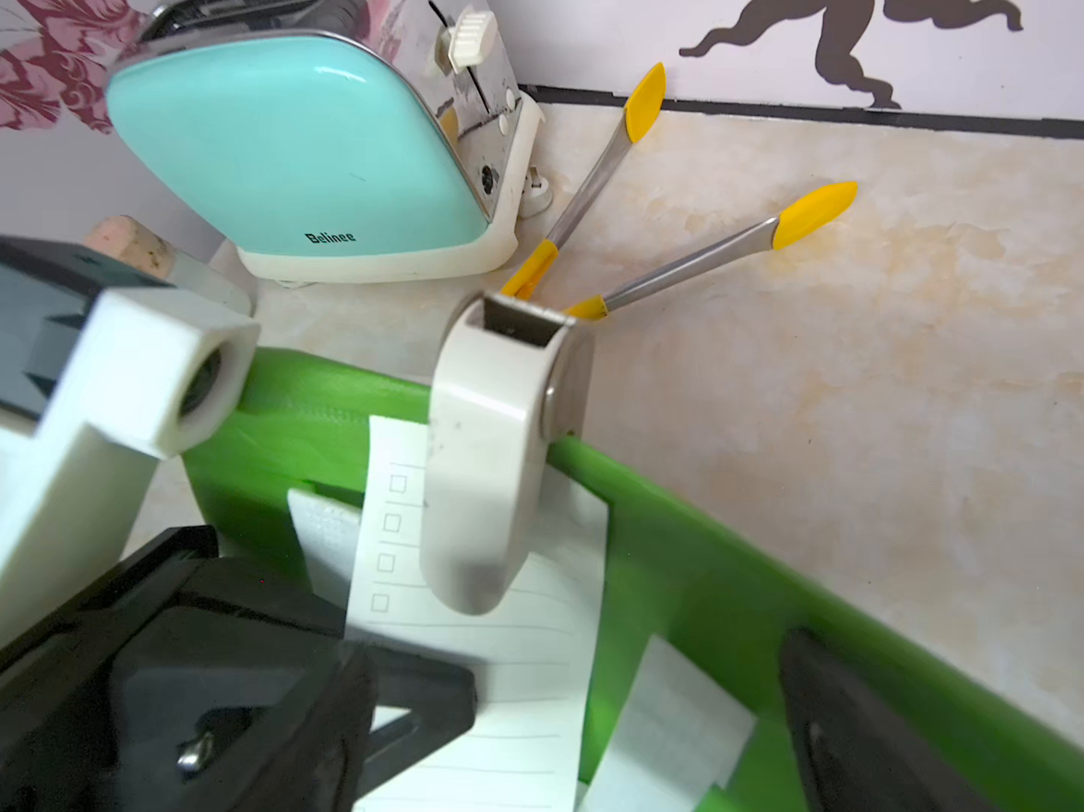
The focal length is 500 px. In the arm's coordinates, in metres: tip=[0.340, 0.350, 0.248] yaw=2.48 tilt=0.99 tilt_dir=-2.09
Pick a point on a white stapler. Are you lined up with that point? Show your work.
White stapler: at (489, 475)
Going straight down, the gripper lands at: (613, 672)
Offset right in the image ≈ -0.020 m
Offset up in the image ≈ 0.035 m
Image right, in the arm's axes = (cos(yaw), sin(yaw)) = (cos(2.48), sin(2.48)) = (-0.789, 0.614)
Image up, in the arm's axes = (-sin(yaw), cos(yaw)) = (-0.614, -0.789)
Move = offset right * image right + offset up * image up = -0.020 * (-0.789, 0.614) + 0.035 * (-0.614, -0.789) = (-0.006, -0.040) m
New position = tip + move = (0.340, 0.350) + (-0.006, -0.040) = (0.334, 0.310) m
Length of the move = sqrt((-0.006)^2 + (-0.040)^2) = 0.040 m
Lined up (within 0.02 m)? 0.040 >= 0.02, so no
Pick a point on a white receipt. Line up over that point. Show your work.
White receipt: at (497, 686)
Going straight down, the gripper lands at: (613, 672)
Offset right in the image ≈ -0.035 m
Offset up in the image ≈ -0.003 m
Image right, in the arm's axes = (cos(yaw), sin(yaw)) = (cos(2.48), sin(2.48)) = (-0.789, 0.614)
Image up, in the arm's axes = (-sin(yaw), cos(yaw)) = (-0.614, -0.789)
Move = offset right * image right + offset up * image up = -0.035 * (-0.789, 0.614) + (-0.003) * (-0.614, -0.789) = (0.029, -0.019) m
New position = tip + move = (0.340, 0.350) + (0.029, -0.019) = (0.369, 0.331) m
Length of the move = sqrt(0.029^2 + (-0.019)^2) = 0.035 m
Lined up to begin with (within 0.02 m)? 0.035 >= 0.02, so no
